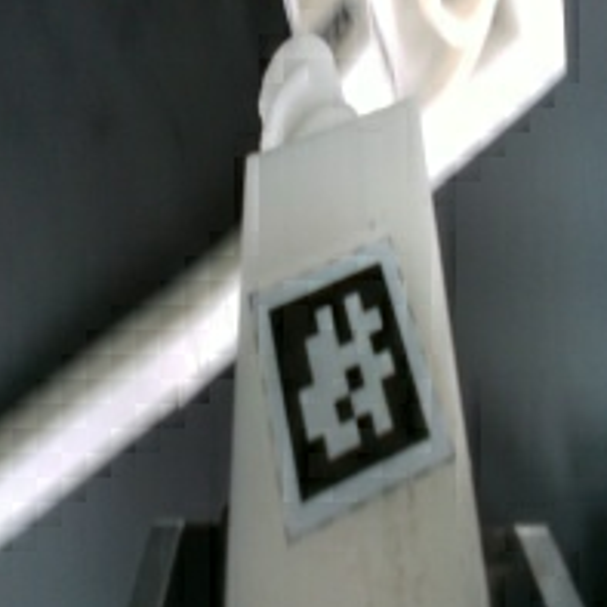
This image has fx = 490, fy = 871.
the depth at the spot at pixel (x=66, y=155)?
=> 239 mm
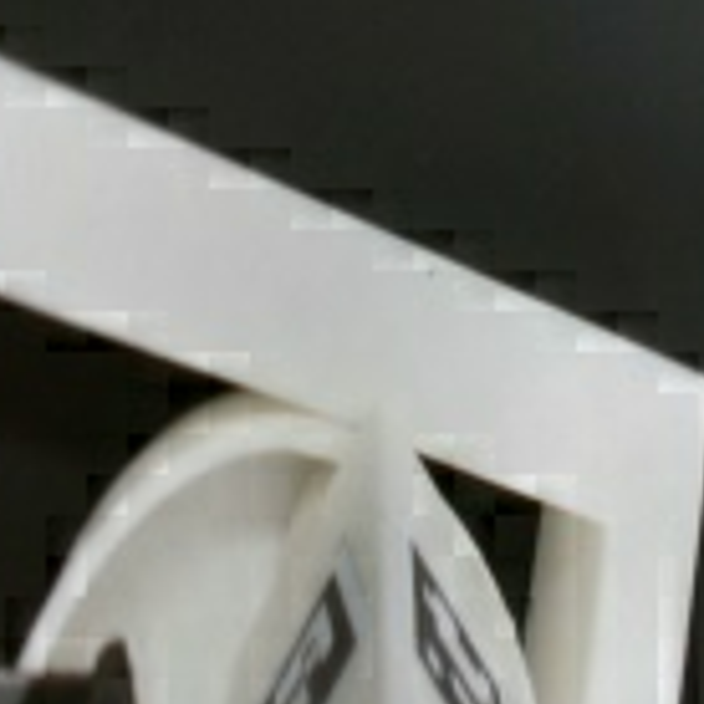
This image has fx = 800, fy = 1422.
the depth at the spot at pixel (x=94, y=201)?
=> 133 mm
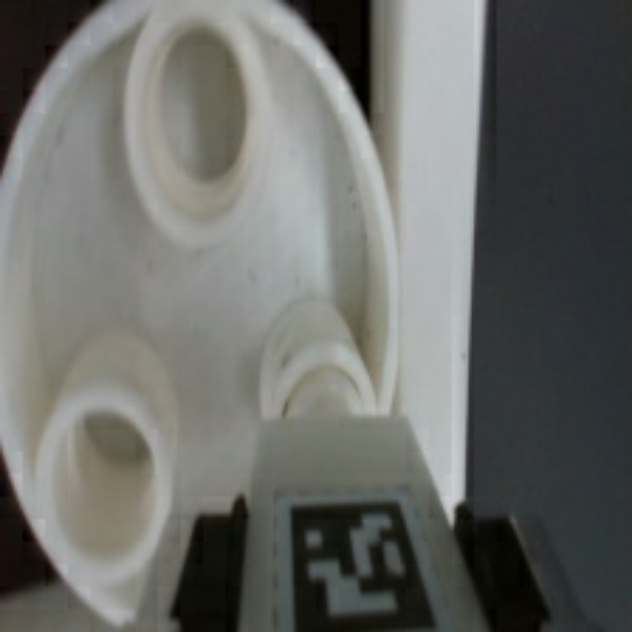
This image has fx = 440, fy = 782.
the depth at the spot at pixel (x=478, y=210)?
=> 152 mm
